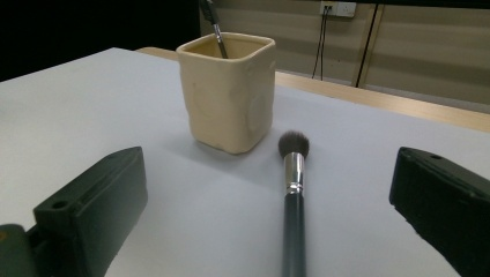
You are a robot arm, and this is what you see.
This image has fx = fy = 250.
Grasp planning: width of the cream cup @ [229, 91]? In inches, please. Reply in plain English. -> My estimate is 3.7 inches.
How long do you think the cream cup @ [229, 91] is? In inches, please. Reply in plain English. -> 5.3 inches or so.
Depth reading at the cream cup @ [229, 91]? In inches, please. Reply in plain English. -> Depth: 8.9 inches.
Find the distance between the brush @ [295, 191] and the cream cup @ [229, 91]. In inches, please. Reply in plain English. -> 4.1 inches
